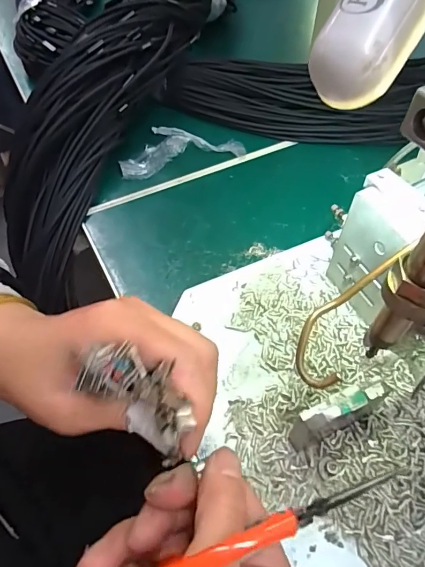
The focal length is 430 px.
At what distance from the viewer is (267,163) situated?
0.407m

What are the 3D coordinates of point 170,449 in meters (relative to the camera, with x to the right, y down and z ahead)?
(-0.017, 0.066, 0.188)

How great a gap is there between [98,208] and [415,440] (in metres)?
0.289

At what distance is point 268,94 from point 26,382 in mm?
360

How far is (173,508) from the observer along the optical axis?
18.9 centimetres

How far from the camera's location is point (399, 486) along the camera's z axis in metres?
0.237

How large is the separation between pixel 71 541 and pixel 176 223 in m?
0.256

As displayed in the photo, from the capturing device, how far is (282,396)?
265 mm

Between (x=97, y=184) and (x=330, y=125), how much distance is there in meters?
0.243

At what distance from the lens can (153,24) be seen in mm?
403

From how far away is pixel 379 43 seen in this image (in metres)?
0.097

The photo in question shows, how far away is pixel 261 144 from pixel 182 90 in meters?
0.106

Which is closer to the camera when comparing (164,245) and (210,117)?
(164,245)

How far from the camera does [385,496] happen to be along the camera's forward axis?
0.235 meters

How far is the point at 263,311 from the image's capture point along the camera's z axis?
0.298 metres

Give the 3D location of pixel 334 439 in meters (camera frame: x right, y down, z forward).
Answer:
(0.068, 0.082, 0.248)

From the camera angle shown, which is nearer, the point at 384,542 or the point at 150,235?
the point at 384,542

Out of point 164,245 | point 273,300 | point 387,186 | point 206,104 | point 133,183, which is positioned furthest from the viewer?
point 206,104

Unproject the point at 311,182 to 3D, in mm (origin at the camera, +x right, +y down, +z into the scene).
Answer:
(94, -100, 393)

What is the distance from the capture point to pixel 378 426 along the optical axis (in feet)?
0.818

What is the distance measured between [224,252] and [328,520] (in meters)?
0.188

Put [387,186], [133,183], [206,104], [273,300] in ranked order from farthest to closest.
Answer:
[206,104], [133,183], [273,300], [387,186]
